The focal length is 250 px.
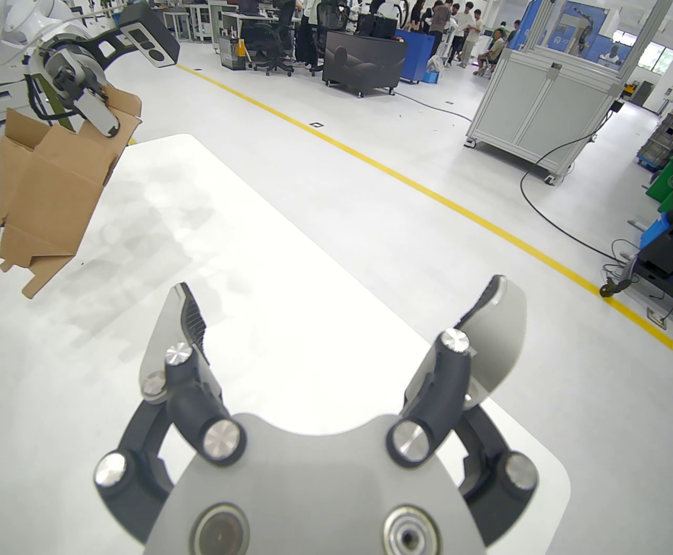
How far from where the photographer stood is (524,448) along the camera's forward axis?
0.264m

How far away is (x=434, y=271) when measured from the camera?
132.3cm

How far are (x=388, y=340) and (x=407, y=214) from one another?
143.7 centimetres

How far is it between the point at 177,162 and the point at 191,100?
225.9 centimetres

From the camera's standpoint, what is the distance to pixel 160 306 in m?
0.340

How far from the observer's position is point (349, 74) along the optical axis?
2876mm

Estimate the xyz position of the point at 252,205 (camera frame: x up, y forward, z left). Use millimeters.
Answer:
(116, 499, 160)

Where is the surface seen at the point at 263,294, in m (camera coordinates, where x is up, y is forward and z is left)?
(-0.045, 0.374, 0.103)

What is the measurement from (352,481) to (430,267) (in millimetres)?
1390

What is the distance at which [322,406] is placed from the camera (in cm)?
28.1

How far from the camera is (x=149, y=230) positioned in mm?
422

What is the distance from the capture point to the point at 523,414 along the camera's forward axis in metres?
0.865

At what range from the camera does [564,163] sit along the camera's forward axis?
2120 millimetres

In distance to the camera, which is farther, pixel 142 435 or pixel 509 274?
pixel 509 274

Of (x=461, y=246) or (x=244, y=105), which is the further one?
(x=244, y=105)

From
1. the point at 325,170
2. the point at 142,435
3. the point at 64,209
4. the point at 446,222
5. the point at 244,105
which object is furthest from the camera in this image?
the point at 244,105

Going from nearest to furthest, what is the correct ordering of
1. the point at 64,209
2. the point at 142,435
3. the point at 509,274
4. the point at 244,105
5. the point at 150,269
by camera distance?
the point at 142,435
the point at 64,209
the point at 150,269
the point at 509,274
the point at 244,105

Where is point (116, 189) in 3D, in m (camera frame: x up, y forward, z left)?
(0.147, 0.474, 0.427)

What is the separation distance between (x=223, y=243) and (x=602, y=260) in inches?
94.35

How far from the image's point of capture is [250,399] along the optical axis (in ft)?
0.910

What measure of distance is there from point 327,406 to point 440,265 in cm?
124.6

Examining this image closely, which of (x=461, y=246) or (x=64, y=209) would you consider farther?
(x=461, y=246)

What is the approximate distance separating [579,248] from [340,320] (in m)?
2.201
